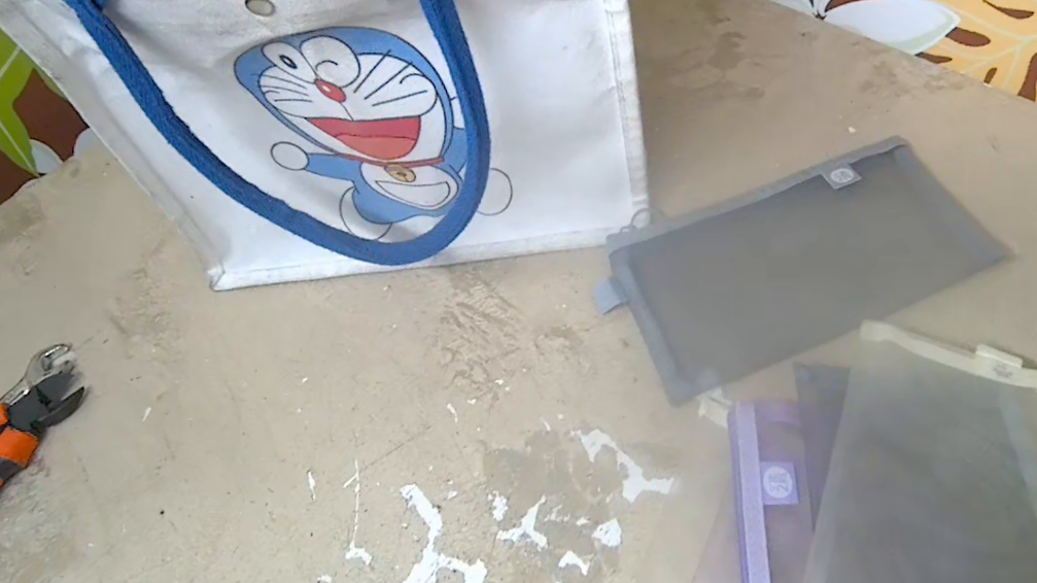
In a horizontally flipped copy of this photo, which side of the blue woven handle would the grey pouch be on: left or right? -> left
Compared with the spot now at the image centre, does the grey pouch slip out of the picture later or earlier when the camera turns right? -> later
